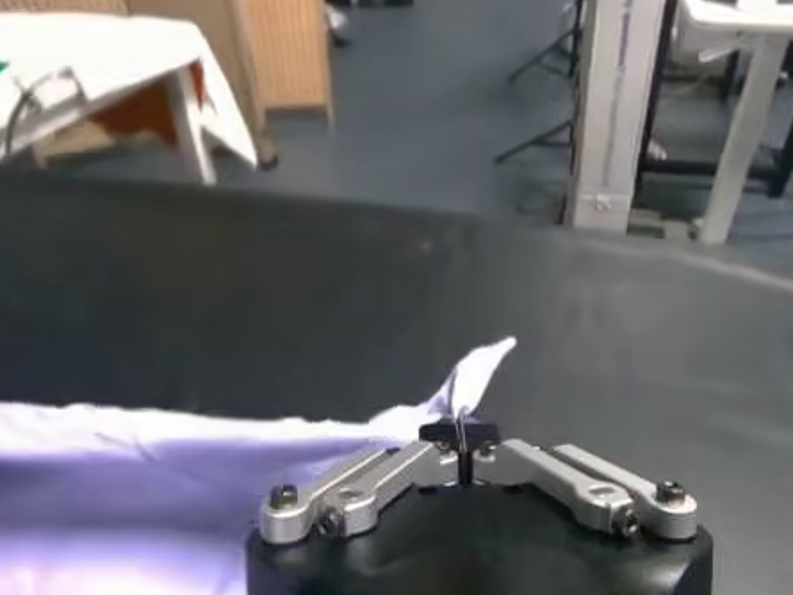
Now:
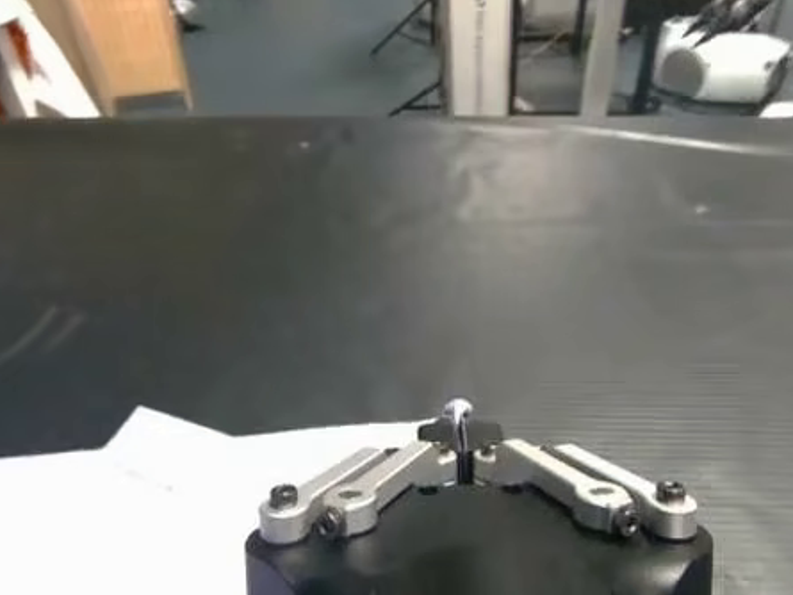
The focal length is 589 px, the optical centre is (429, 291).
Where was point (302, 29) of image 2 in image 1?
[444, 51]
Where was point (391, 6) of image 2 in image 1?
[534, 32]
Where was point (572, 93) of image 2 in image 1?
[712, 143]
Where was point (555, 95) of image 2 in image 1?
[692, 142]
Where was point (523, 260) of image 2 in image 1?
[617, 414]
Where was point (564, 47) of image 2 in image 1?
[710, 89]
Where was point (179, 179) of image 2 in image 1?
[312, 267]
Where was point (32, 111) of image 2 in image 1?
[198, 138]
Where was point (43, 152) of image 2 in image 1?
[204, 222]
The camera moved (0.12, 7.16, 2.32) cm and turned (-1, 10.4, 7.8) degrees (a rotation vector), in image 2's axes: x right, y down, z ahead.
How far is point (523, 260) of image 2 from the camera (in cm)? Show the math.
In image 1: (617, 414)
Lens distortion: small
Corrected for the turn = (617, 414) rotated by (1, -10.4, -7.8) degrees = (518, 380)
Disparity in y = 380 - 260 = 120 px
Pixels from centre = 380 - 291 = 89 px
Depth = (focal length * move down - pixels from centre * move ahead) / disparity = (589 * 7.16 - 89 * 2.32) / 120 = (4217.24 - 206.48) / 120 = 4010.76 / 120 = 33.4 cm
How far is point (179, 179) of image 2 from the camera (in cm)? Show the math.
In image 1: (312, 267)
Lens distortion: small
Corrected for the turn = (312, 267) rotated by (1, -10.4, -7.8) degrees = (193, 280)
Disparity in y = 280 - 179 = 101 px
Pixels from centre = 280 - 291 = -11 px
Depth = (focal length * move down - pixels from centre * move ahead) / disparity = (589 * 7.16 - (-11) * 2.32) / 101 = (4217.24 - (-25.52)) / 101 = 4242.76 / 101 = 42.0 cm
